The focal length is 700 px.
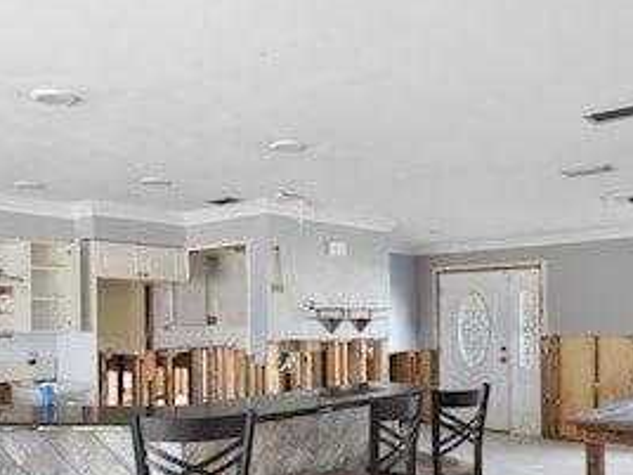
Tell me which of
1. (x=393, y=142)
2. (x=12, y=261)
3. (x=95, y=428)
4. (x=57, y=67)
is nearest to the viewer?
(x=95, y=428)

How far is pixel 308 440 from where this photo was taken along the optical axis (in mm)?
3006

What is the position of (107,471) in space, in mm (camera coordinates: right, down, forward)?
(-785, 877, 2461)

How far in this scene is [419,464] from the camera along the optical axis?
314 cm

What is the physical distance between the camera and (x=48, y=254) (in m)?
5.82

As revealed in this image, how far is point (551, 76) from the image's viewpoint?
3.25 meters

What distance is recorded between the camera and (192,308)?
7039mm

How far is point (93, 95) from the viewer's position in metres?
3.24

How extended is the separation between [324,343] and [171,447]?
14.6 feet

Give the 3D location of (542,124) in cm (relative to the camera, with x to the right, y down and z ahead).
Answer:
(117, -57, 397)

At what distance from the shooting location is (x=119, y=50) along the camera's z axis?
9.07ft

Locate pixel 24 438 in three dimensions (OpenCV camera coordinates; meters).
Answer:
(-1.11, 0.76, 2.47)

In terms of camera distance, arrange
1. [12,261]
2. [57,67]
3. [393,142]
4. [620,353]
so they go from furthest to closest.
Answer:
[620,353]
[12,261]
[393,142]
[57,67]

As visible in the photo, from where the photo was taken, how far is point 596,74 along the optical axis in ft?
10.6

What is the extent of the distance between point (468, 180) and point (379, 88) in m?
2.25

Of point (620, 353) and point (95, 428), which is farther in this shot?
point (620, 353)

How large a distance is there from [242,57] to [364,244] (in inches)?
176

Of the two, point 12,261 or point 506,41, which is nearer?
point 506,41

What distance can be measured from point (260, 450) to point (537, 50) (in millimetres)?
1921

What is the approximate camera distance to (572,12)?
262 cm

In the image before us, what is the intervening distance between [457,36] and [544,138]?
5.49ft

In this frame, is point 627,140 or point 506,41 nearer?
point 506,41

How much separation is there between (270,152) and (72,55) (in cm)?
176
